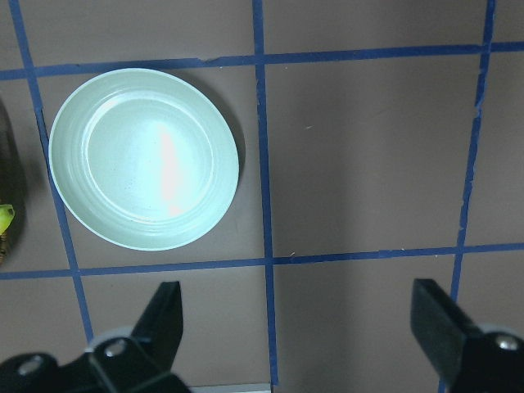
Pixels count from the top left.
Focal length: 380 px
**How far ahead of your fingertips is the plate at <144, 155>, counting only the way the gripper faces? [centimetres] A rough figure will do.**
about 27 centimetres

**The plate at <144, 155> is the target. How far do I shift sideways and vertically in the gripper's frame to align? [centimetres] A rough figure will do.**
16 centimetres left, 3 centimetres up

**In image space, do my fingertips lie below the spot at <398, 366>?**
no

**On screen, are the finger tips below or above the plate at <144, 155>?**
below

